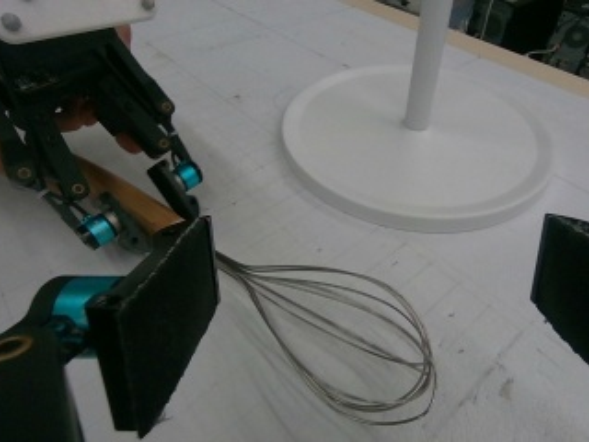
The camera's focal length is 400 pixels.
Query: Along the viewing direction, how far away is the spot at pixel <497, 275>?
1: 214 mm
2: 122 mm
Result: 1
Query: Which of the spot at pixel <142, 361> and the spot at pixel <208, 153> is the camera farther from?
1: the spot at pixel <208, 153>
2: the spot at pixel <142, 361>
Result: 1
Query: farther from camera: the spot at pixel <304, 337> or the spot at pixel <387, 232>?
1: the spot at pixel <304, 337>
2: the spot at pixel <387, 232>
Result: 2
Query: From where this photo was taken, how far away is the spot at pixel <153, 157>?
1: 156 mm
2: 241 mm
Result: 2
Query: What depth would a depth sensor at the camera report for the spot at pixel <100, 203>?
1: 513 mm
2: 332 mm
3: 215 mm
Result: 3
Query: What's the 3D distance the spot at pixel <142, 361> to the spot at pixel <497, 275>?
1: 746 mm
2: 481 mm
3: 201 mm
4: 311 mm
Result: 3
